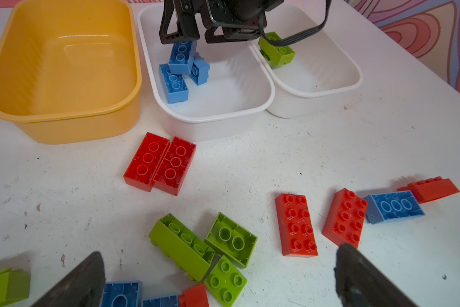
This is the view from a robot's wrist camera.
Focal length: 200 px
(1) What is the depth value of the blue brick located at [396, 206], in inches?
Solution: That's 10.6 in.
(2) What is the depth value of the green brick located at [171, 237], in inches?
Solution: That's 7.8 in.
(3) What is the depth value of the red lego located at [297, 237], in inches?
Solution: That's 9.0 in.
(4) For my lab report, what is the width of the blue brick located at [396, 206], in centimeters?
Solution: It's about 3.8 cm across.
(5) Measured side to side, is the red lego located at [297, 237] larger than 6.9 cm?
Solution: No
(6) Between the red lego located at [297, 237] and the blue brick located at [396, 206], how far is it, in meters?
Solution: My estimate is 0.156 m.
